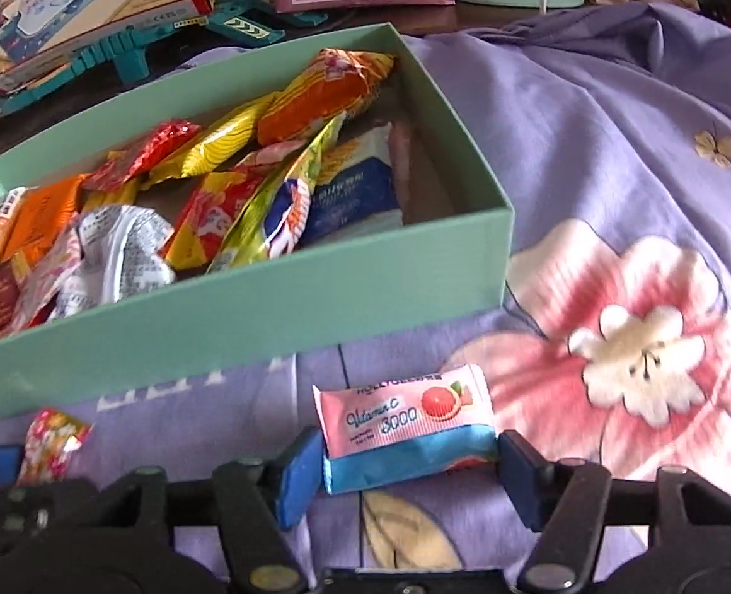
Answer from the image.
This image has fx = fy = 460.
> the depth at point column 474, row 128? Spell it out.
twelve inches
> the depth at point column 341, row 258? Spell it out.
seven inches
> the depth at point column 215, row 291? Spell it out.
seven inches
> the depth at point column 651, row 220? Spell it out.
nine inches
